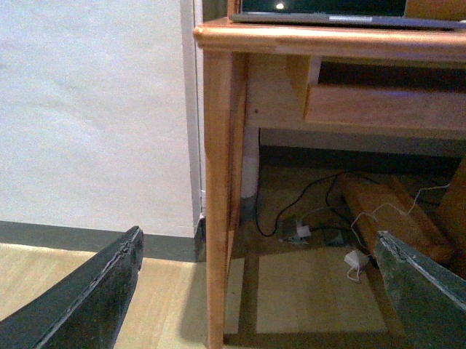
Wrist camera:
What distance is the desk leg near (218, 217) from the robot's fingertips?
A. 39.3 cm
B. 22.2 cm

A. 39.3 cm

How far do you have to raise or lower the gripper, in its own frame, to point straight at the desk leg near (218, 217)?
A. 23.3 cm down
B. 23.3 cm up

A. 23.3 cm down

